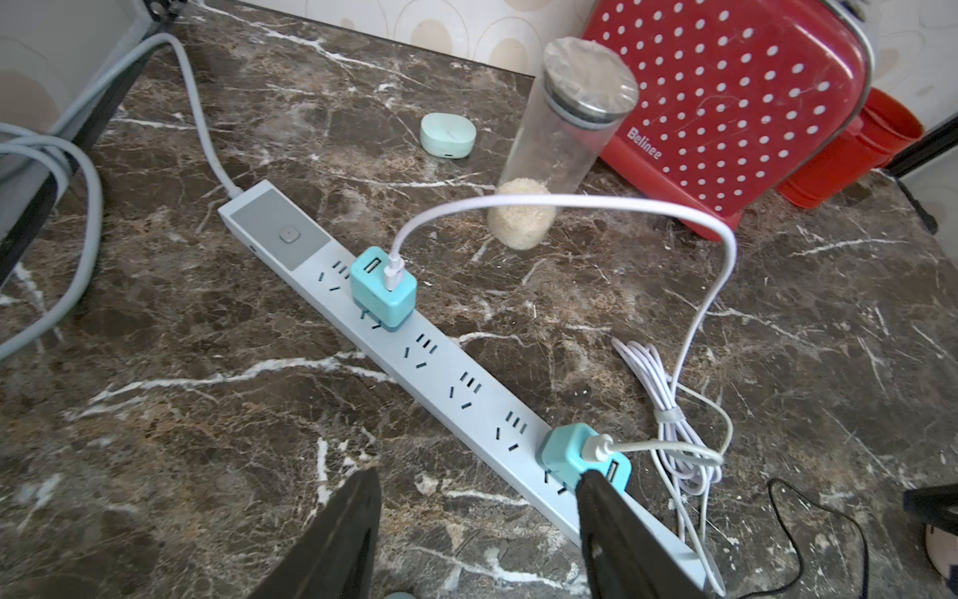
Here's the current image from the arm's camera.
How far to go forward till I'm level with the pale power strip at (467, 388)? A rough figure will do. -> 13 cm forward.
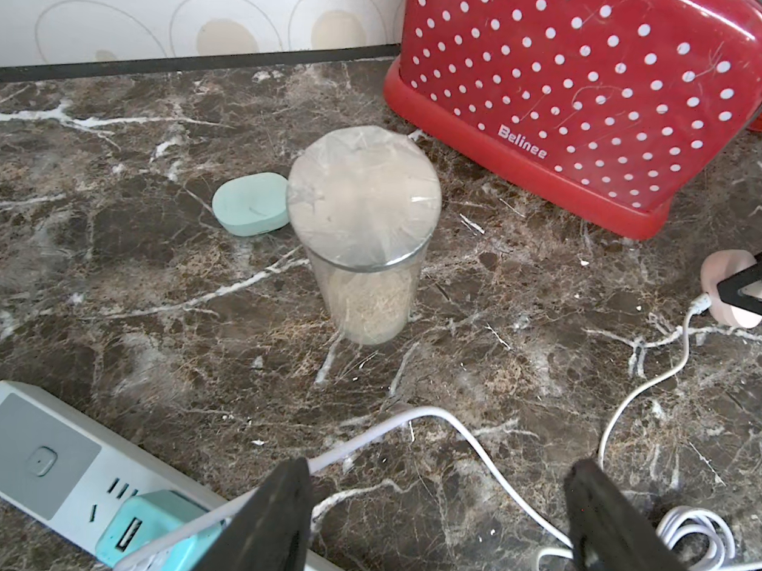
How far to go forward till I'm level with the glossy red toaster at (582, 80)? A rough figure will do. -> 23 cm forward.
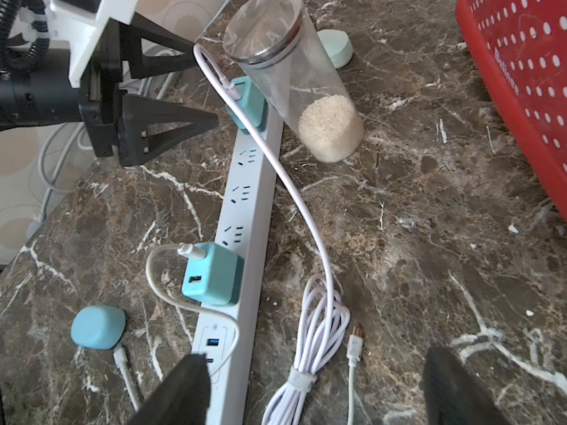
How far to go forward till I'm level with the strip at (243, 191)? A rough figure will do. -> 26 cm forward.
